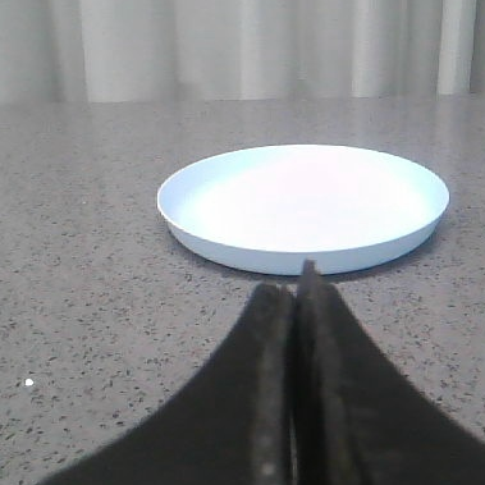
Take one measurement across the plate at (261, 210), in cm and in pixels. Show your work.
Real size ~ 17.4 cm
Opposite edges: (159, 209), (444, 209)
Size in the image = 444 - 159 = 285 px
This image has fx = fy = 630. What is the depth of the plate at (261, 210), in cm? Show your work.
Distance from the camera = focal length * real size / size in the image = 630 * 17.4 / 285 = 38.5 cm
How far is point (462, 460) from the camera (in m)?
0.064
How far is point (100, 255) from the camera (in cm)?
36.4
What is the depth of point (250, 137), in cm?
59.4
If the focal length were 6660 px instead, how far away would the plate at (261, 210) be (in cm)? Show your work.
Distance from the camera = focal length * real size / size in the image = 6660 * 17.4 / 285 = 406.6 cm
